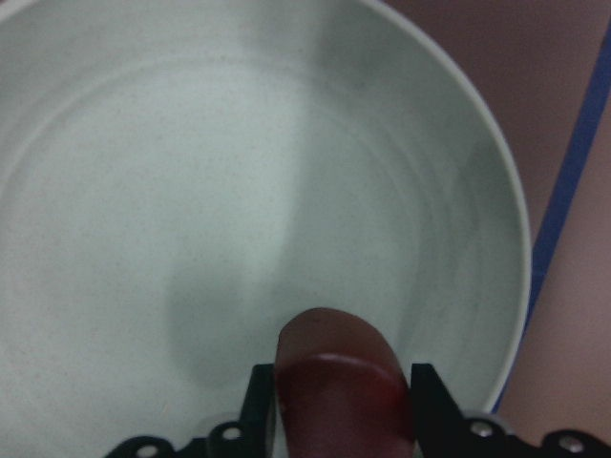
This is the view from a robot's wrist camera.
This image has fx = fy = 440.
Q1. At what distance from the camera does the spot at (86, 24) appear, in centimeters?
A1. 12

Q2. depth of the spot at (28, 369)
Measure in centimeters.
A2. 15

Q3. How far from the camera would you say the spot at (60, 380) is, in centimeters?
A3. 15

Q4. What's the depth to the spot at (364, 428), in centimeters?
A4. 13

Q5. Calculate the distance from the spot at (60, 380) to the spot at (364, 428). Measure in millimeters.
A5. 103

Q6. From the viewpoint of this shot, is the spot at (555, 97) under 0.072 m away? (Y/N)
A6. N

